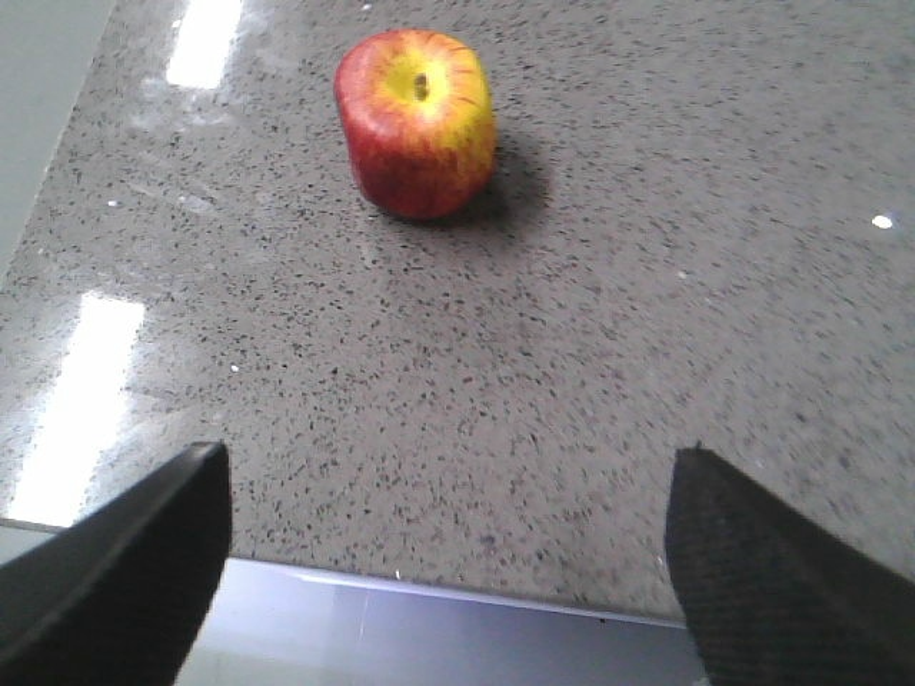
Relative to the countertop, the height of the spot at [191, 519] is 7 inches.
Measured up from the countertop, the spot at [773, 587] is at 7 inches.
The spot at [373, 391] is 0 inches above the countertop.
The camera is 11 inches above the countertop.
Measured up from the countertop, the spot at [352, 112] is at 2 inches.
